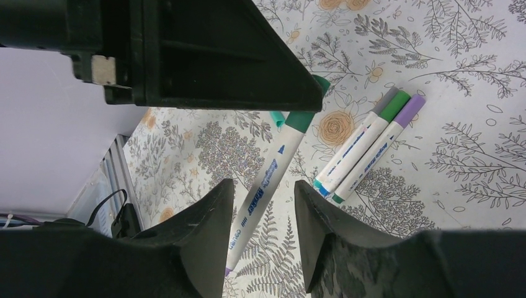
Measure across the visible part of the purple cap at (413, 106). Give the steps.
Actual span ≈ 3.1 cm
Edge pixels: (399, 124), (421, 96)
Span in the image = sqrt((421 - 399)^2 + (124 - 96)^2) = 36 px
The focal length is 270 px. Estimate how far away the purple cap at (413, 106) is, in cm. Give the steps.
Depth = focal length * actual span / span in the image = 270 * 3.1 / 36 = 23.2 cm
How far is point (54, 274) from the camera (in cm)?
3.1
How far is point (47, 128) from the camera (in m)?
0.549
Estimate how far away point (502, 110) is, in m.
0.206
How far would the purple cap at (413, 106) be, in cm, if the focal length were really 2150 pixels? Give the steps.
Depth = focal length * actual span / span in the image = 2150 * 3.1 / 36 = 185.1 cm
